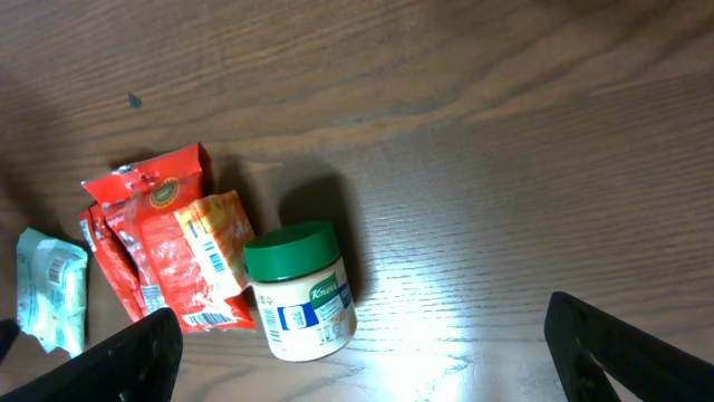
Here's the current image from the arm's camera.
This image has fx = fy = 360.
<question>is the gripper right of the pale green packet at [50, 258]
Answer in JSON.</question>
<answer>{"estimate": true}</answer>
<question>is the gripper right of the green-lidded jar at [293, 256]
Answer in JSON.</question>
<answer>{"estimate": true}</answer>
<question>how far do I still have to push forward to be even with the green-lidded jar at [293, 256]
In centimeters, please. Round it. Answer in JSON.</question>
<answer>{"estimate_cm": 12}</answer>
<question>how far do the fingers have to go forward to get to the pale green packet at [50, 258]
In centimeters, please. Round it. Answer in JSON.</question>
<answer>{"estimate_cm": 23}</answer>
